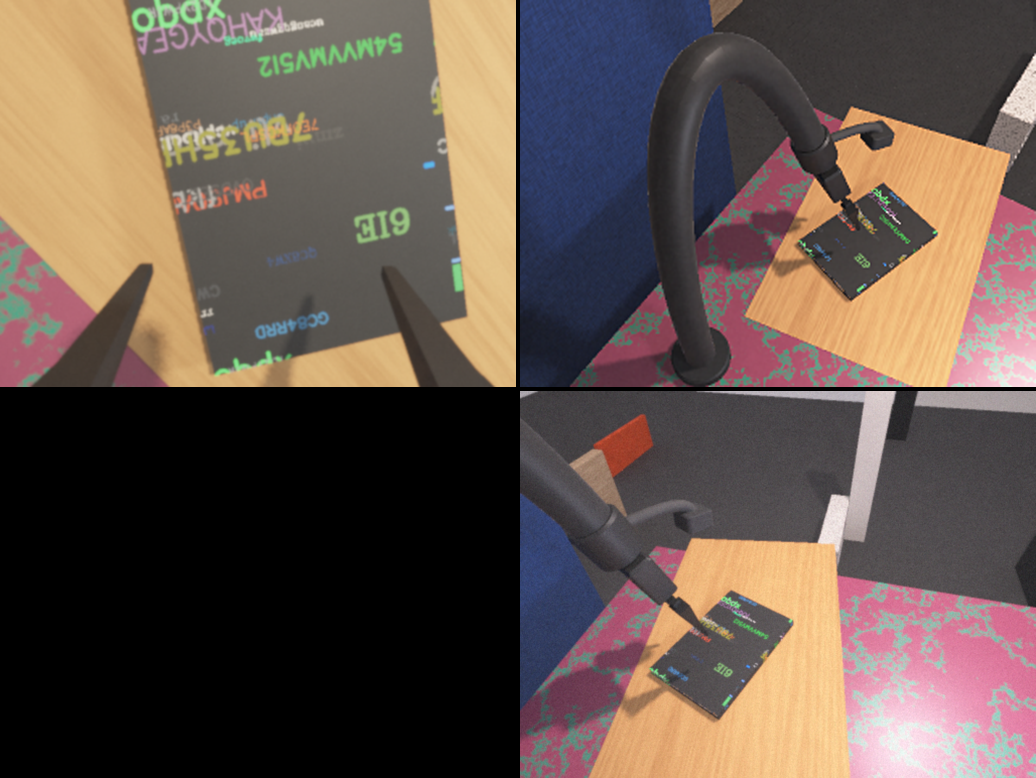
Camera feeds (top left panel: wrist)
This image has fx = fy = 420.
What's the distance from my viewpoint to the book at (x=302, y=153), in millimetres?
Looks like 199 millimetres.
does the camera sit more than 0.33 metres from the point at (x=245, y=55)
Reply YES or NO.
NO
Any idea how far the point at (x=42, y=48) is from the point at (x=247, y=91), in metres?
The distance is about 0.099 metres.
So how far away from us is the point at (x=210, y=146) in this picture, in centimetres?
About 19.6 centimetres from the camera.
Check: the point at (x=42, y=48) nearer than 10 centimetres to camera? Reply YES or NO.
NO
